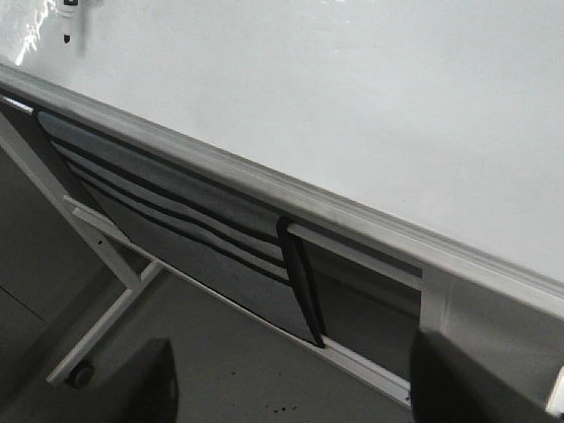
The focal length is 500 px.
Q1. In the wrist camera image, what side-to-side and up-down translation aligns the tool tip with the board located at (371, 91), in cm?
A1. 4.6 centimeters right, 4.7 centimeters up

Q2. After going 10 centimeters forward, am I still short of the board located at (371, 91)? Return a boolean.
A2. true

